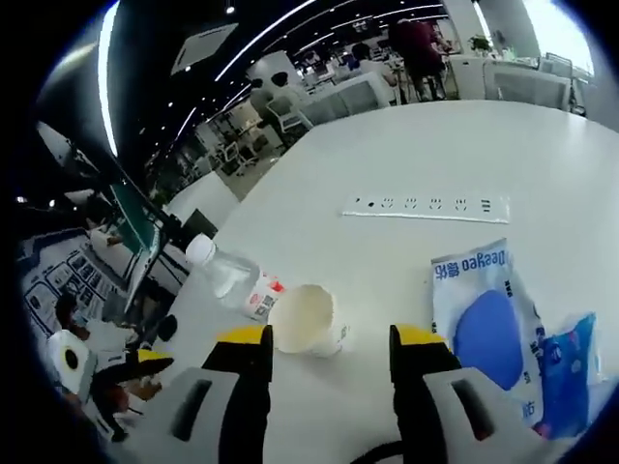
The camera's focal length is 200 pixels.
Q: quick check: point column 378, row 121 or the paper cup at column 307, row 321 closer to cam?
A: paper cup at column 307, row 321
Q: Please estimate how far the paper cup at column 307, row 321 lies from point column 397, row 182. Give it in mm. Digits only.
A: 321
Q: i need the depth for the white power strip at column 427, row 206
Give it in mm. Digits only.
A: 314
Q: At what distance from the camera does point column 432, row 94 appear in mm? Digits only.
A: 1754
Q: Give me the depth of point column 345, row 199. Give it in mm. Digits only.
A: 426
